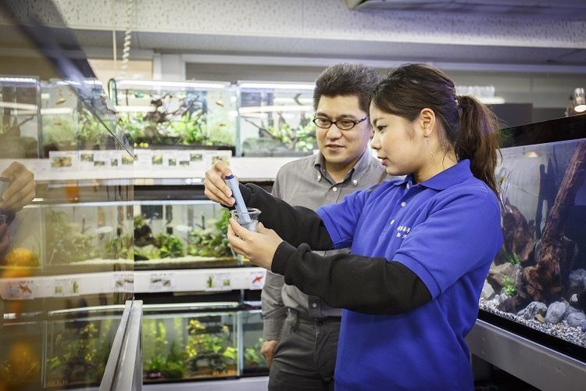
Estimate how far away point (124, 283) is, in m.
2.041
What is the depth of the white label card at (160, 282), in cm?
350.6
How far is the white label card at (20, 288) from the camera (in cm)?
65.1
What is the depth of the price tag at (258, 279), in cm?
361.0
